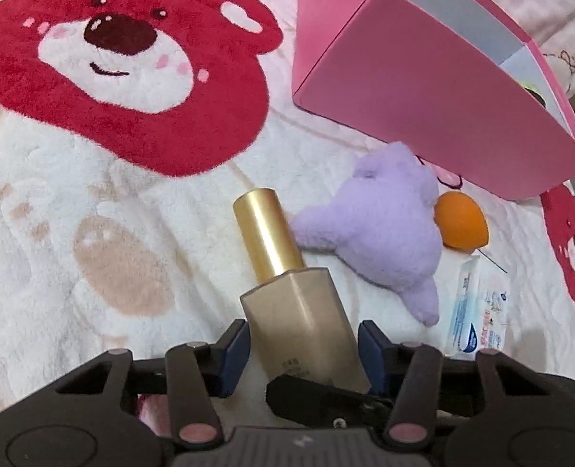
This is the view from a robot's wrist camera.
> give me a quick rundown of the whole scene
A black gripper is reaching in from the bottom around a beige bottle with a gold top, on a white fabric with a red bear print. Next to the bottle are a lilac plush-looking toy, a small orange rounded item and a small clear-and-white packet. A pink open box sits at the top right.
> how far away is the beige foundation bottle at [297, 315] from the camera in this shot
149 mm.
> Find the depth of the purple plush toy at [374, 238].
187 mm.
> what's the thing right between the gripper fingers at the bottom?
It's a beige bottle with a gold neck, which looks like liquid foundation.
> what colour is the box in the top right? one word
Pink
